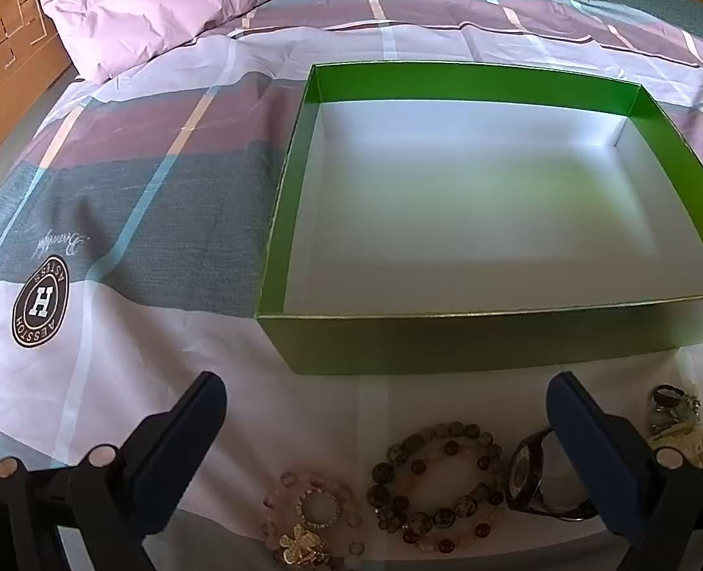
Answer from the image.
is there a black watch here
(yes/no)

yes

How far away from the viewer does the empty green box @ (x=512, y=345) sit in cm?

about 17.5 cm

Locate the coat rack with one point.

There isn't a coat rack in this view.

